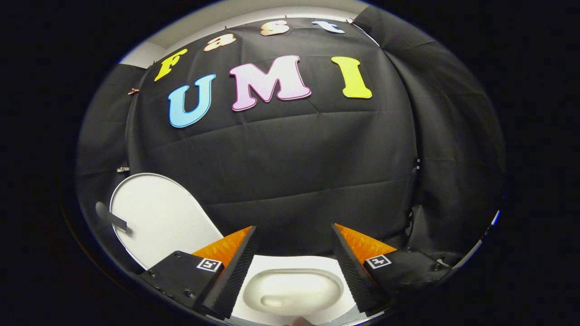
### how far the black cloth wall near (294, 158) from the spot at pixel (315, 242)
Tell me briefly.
50 cm or so.

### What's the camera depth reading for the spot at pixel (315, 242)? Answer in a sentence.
I'd estimate 67 cm.

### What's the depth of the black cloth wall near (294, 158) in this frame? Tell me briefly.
Estimated at 61 cm.

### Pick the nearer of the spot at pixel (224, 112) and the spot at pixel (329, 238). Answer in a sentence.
The closer one is the spot at pixel (224, 112).

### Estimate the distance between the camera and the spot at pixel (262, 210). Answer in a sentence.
That's 64 cm.

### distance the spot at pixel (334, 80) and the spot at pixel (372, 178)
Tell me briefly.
Approximately 56 cm.

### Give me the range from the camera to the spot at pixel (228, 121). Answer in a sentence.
It's 59 cm away.

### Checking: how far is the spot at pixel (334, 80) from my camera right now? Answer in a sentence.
It's about 56 cm away.

